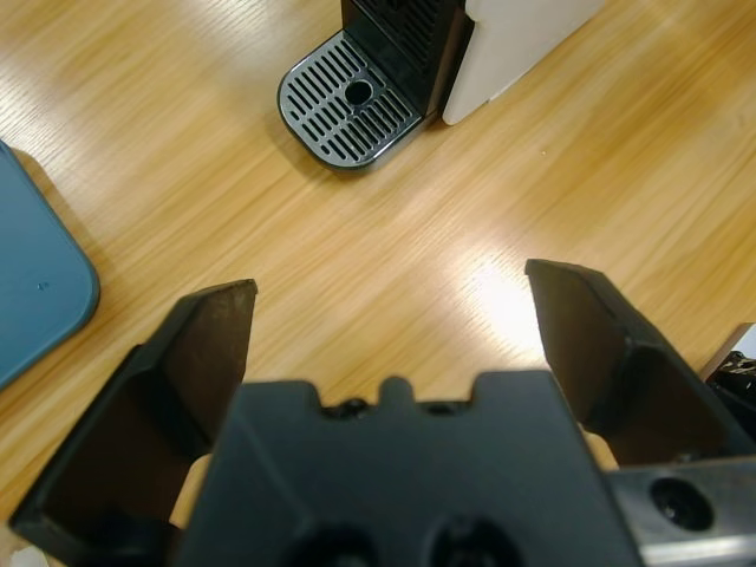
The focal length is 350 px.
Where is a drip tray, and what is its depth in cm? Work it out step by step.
Location: (343, 106)
Opposite edges: (302, 62), (383, 153)
Apparent size = sqrt((383 - 302)**2 + (153 - 62)**2) = 122 px
Actual size ~ 8.6 cm
Depth = focal length * actual size / apparent size = 350 * 8.6 / 122 = 24.7 cm
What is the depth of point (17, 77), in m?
0.247
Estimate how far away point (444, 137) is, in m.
0.270
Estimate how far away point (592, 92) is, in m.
0.282
